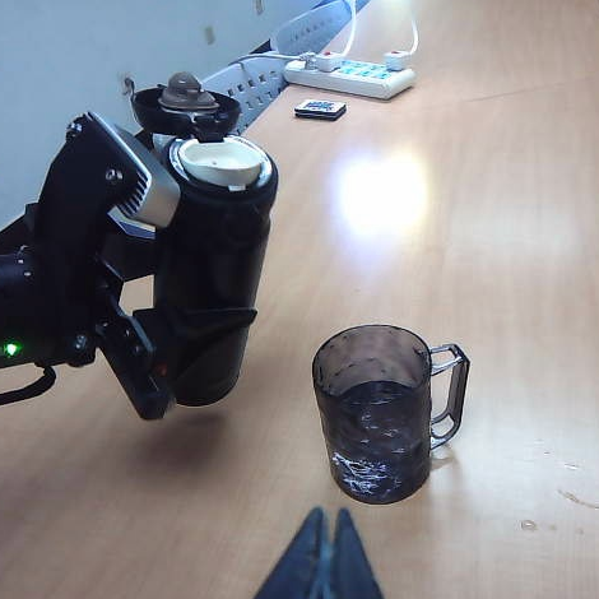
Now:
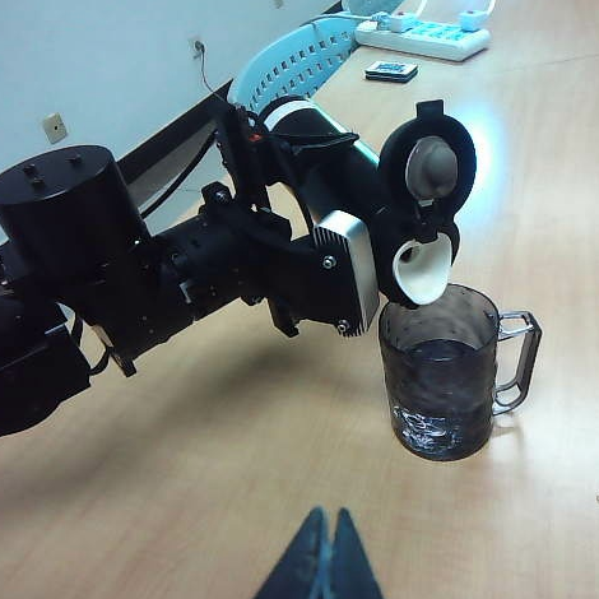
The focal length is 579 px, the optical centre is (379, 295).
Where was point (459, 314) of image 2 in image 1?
[389, 353]
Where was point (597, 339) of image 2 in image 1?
[519, 367]
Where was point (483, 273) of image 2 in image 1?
[411, 309]
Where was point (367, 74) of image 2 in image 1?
[297, 112]
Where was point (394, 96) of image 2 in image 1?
[323, 133]
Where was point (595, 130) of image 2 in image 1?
[515, 164]
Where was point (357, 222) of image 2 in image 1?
moved
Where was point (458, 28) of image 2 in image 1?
[384, 68]
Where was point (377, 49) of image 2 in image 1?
[306, 87]
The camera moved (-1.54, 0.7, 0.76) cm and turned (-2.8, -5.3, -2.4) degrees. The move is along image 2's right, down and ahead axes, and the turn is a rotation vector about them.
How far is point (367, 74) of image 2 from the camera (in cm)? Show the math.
Match in image 1: (297, 112)
Lens distortion: small
With the camera's turn undone = (297, 112) rotated by (2.8, 5.3, 2.4) degrees = (359, 80)
Shift in x = 359 - 367 = -8 px, too small to triangulate
Depth by eye ≈ 107.2 cm
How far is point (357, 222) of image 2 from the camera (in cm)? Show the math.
Match in image 1: it moved, so can't triangulate
Depth by eye ≈ 32.3 cm
